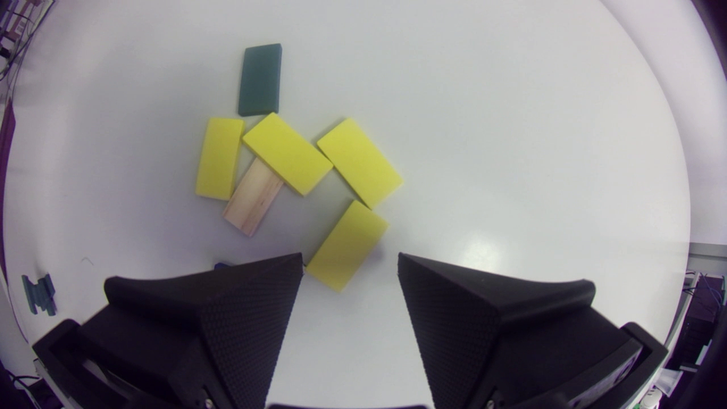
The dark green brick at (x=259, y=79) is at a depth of 121 mm.
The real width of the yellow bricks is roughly 21 mm.
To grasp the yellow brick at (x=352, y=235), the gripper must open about 21 mm.
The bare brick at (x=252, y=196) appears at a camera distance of 120 mm.
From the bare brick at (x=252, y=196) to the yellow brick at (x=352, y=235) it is 52 mm.
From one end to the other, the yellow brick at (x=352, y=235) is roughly 42 mm.
